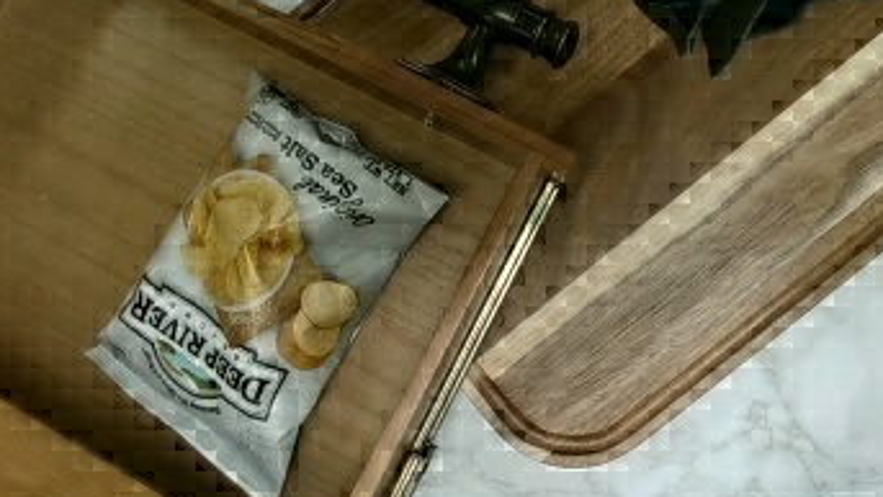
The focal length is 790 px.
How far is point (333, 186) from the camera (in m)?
0.389
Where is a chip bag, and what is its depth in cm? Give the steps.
Pixel: (227, 338)
Edge pixels: (179, 431), (354, 134)
Size in pixels = sqrt((354 - 179)^2 + (431 - 134)^2) = 345 px
Physical size: about 17.5 cm
Depth = focal length * physical size / size in pixels = 790 * 17.5 / 345 = 40.1 cm
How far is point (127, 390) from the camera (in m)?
0.414
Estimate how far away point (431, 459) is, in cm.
44.3
